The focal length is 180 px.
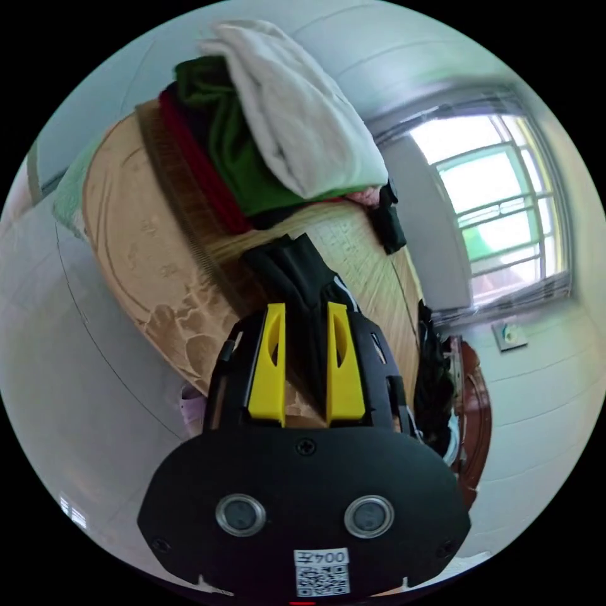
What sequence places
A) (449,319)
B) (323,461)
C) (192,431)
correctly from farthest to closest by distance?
(449,319)
(192,431)
(323,461)

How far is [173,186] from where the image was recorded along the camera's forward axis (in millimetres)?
163

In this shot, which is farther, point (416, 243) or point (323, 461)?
point (416, 243)

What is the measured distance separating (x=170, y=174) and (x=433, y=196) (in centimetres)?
270.4

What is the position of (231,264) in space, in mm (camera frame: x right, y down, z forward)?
(-97, -59, 216)

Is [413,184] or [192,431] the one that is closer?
[192,431]

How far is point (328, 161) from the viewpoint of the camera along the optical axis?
14.6cm

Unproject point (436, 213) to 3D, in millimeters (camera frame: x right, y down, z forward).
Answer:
(1723, -1266, 1771)

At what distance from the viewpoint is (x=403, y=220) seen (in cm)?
202.6

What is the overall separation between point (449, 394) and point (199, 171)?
1.410 meters

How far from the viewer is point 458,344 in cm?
195.4

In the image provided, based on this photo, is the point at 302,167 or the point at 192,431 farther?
the point at 192,431

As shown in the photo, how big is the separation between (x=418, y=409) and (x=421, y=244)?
2.159 m

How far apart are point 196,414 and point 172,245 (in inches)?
27.73

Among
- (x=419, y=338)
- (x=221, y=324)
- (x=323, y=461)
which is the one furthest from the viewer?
(x=419, y=338)

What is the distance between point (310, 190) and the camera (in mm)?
154

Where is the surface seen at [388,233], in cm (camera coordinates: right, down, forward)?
(41.1, -38.0, 78.3)

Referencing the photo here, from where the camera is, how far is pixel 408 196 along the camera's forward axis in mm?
1823

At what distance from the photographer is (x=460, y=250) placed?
6.011 ft

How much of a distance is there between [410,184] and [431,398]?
2405 mm

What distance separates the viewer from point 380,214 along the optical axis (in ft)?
2.528

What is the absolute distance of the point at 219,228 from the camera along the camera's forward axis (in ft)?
0.689

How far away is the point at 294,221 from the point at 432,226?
2.491 metres
